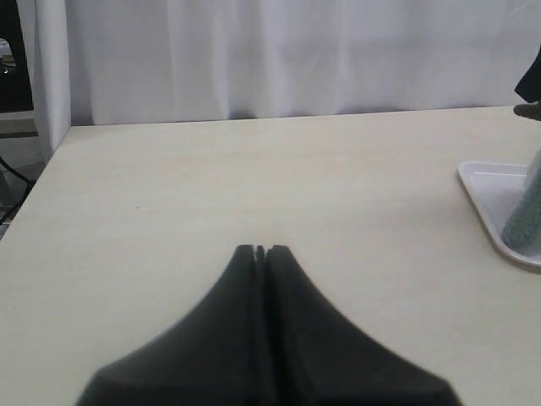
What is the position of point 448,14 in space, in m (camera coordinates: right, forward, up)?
(0.269, 0.630, 0.254)

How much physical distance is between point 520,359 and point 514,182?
0.885 feet

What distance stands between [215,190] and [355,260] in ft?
0.64

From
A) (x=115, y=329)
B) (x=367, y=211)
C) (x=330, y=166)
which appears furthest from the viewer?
(x=330, y=166)

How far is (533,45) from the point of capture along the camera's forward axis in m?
0.65

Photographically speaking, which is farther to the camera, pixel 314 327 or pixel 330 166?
pixel 330 166

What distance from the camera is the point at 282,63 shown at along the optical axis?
2.128ft

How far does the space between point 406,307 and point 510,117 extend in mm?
476

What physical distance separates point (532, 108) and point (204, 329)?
1.343 ft

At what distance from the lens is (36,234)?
1.458 ft

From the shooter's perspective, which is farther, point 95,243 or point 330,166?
point 330,166

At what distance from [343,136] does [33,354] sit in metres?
0.47

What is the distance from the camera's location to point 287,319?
79mm

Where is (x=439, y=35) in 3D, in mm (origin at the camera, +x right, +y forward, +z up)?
(262, 646, 229)

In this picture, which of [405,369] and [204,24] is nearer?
[405,369]

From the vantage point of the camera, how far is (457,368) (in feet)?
0.97

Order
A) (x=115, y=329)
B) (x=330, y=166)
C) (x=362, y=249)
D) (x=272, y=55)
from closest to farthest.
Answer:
1. (x=115, y=329)
2. (x=362, y=249)
3. (x=330, y=166)
4. (x=272, y=55)

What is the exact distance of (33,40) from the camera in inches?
22.82

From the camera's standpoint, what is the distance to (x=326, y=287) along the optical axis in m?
0.36

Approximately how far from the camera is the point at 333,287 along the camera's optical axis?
0.37 m

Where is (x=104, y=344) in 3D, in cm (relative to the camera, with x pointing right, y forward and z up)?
(-12.7, 32.5, -12.4)

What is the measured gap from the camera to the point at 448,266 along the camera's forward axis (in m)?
0.39

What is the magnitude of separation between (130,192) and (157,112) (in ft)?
0.67
